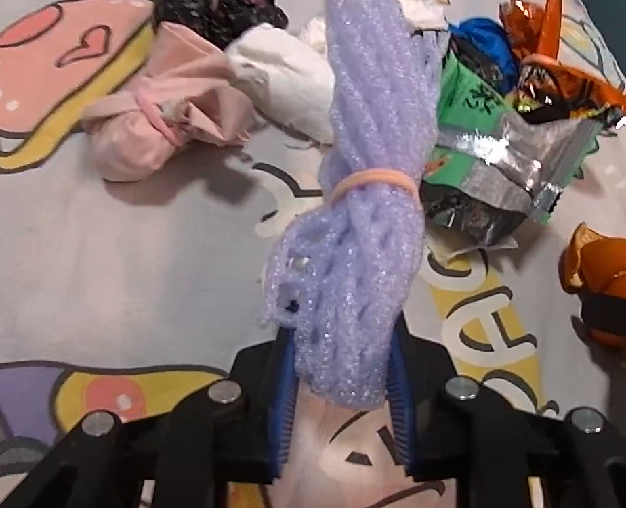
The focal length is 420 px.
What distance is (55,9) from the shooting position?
0.705 feet

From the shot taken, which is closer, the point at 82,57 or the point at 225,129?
the point at 225,129

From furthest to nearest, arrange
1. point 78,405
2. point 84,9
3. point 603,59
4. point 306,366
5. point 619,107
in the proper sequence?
point 603,59
point 84,9
point 619,107
point 78,405
point 306,366

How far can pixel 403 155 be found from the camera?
111 mm

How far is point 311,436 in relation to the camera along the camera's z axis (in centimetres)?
13.5

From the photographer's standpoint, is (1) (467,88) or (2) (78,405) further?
(1) (467,88)

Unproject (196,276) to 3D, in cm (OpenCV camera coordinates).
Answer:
(-4.5, 0.9, 15.6)

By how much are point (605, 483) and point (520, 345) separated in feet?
0.426

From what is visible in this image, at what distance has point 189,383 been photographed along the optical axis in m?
0.136

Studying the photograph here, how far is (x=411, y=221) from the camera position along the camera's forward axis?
0.110 meters

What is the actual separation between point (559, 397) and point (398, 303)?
121 millimetres

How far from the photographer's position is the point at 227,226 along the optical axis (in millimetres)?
168

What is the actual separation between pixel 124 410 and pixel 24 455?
0.045 metres

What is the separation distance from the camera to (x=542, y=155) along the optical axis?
6.01 inches

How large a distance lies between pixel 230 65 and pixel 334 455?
0.155m

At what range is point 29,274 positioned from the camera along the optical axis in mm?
138

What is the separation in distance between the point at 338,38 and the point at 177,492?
0.116 meters

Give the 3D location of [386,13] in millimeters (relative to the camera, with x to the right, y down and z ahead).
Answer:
(21, -72, 108)

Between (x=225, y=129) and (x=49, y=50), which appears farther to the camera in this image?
(x=49, y=50)

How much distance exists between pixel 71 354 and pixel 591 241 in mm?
242

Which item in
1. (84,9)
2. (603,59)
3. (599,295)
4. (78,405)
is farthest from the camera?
(603,59)

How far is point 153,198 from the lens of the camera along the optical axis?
167 millimetres

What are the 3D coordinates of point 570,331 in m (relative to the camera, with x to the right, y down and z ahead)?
(0.129, 0.042, 0.180)
